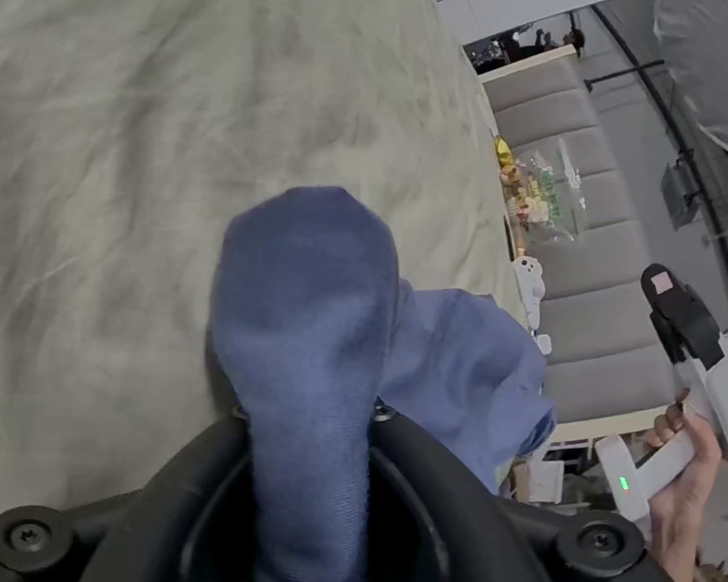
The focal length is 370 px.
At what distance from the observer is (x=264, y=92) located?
0.13 m

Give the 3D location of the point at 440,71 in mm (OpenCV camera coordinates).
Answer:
(126, -327, 496)

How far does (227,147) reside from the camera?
110 mm

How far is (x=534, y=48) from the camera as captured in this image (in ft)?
10.62

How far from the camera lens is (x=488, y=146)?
0.79m

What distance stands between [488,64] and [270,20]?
437.6 centimetres

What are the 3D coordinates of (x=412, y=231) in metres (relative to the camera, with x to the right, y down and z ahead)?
(0.033, -0.039, 0.252)

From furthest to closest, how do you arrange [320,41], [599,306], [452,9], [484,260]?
[452,9]
[599,306]
[484,260]
[320,41]

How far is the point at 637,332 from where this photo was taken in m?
0.78

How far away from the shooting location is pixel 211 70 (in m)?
0.10

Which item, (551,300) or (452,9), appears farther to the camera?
(452,9)

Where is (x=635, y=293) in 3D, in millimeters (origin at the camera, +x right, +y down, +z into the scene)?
(684, 36, 796)

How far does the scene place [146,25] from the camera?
0.08m

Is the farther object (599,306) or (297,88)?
(599,306)

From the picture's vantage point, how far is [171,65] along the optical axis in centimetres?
8.8

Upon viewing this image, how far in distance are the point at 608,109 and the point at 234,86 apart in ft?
28.28

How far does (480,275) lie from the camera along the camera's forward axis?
0.44 meters

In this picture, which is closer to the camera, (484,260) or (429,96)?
(429,96)

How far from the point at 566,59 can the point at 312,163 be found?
1326 mm

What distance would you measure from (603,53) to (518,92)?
7.87m

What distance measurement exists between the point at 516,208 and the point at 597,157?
1.161ft

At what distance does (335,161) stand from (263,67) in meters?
0.06

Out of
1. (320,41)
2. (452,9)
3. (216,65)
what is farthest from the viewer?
(452,9)
